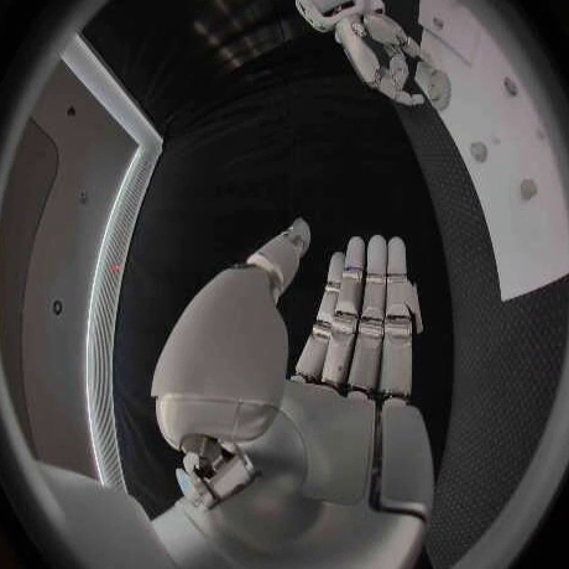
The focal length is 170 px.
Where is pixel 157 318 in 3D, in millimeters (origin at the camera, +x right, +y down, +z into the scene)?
(-669, 143, 726)

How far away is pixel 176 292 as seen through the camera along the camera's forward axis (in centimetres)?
71.1

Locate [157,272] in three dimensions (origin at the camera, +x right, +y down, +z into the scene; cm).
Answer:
(-71.6, -5.3, 78.4)

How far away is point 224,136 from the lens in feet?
2.727

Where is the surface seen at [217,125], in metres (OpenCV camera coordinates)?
(-0.460, -0.865, 0.886)

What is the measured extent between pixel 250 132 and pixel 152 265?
0.830m

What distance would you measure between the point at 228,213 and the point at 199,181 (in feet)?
1.114

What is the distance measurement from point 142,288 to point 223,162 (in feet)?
2.533

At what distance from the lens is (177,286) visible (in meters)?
0.715

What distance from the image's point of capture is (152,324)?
731mm

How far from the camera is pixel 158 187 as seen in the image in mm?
964

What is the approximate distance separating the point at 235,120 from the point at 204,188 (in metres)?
0.435

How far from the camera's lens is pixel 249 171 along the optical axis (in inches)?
27.65

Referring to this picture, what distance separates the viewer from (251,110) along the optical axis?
80.7cm

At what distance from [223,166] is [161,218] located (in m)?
0.500

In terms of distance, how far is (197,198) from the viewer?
786 millimetres

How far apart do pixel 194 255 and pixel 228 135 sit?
2.049 feet

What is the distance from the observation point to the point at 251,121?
781 mm
